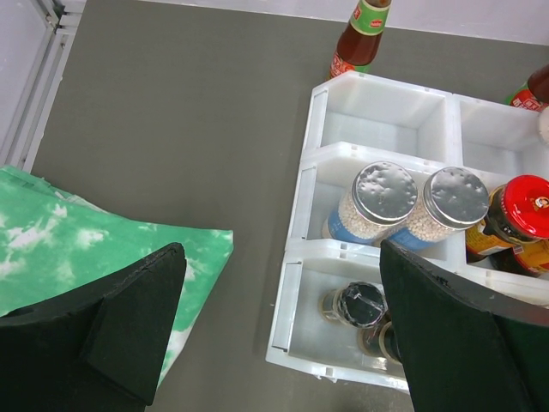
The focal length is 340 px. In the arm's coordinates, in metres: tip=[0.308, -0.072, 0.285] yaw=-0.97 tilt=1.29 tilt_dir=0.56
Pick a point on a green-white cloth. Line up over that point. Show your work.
Green-white cloth: pixel (78, 249)
Spot straight below the gripper: (255, 314)
Offset right in the image ≈ -0.197 m
Offset up in the image ≈ 0.061 m
Image right, in the arm's axes = (cos(yaw), sin(yaw)) = (cos(-0.97), sin(-0.97)) = (0.565, -0.825)
Image up, in the arm's axes = (-sin(yaw), cos(yaw)) = (0.825, 0.565)
Move = offset right × image right + offset up × image up = -0.197 × (0.565, -0.825) + 0.061 × (0.825, 0.565) = (-0.061, 0.197) m
Target = tip + move = (0.308, -0.072) + (-0.061, 0.197) = (0.247, 0.125) m
Length of the move = √((-0.061)² + 0.197²) = 0.206 m
Lined up to begin with (within 0.02 m)? 0.206 ≥ 0.02, so no
